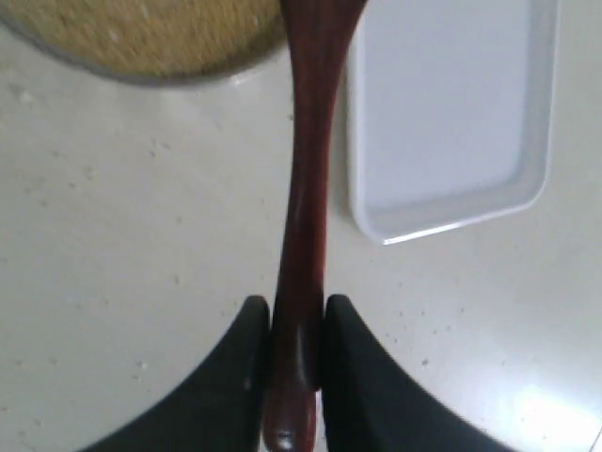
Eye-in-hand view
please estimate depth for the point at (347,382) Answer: 0.080 metres
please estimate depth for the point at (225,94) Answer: 0.232 metres
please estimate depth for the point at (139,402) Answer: 0.234 metres
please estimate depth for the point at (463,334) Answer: 0.365 metres
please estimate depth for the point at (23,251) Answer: 0.196 metres
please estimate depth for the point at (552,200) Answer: 0.400 metres
